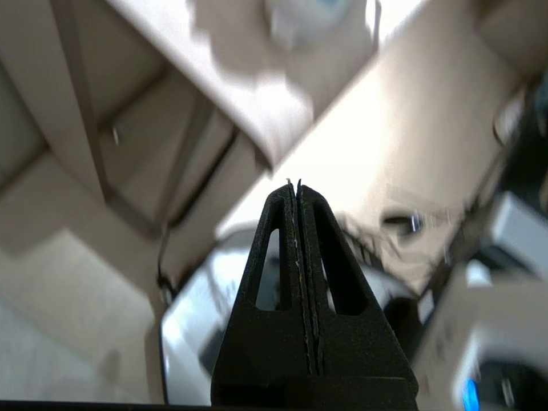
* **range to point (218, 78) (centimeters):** 24
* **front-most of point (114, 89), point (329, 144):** point (114, 89)
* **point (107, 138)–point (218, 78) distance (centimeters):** 77
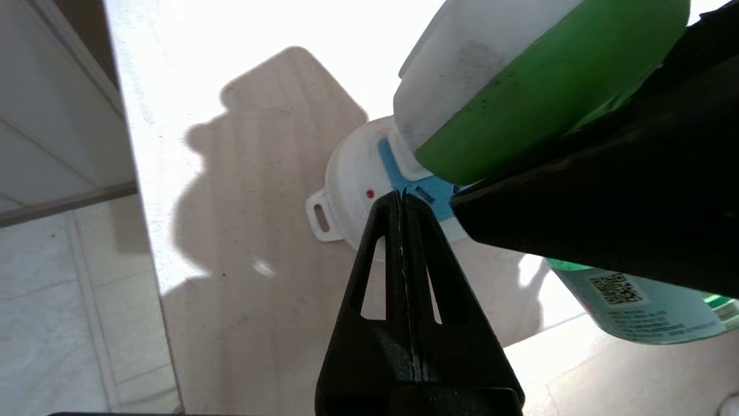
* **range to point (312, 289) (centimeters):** 15
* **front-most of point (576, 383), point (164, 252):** point (164, 252)
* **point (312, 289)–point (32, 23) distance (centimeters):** 39
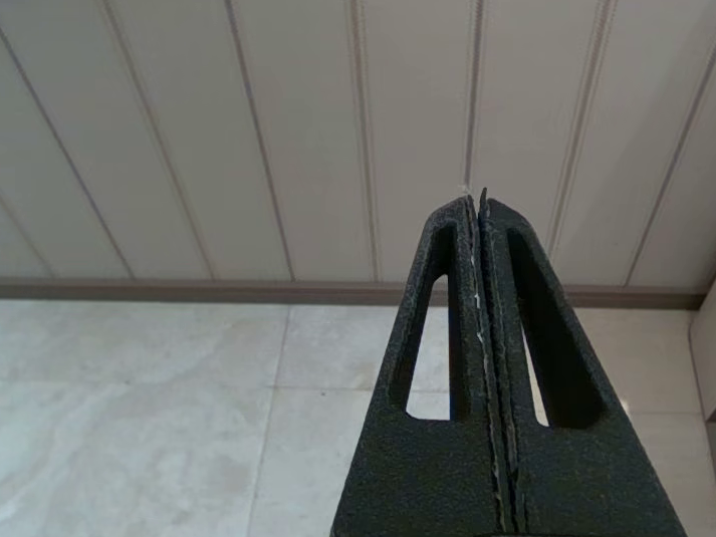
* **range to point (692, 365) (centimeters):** 85
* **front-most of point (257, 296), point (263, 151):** point (263, 151)
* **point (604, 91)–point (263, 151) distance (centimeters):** 37
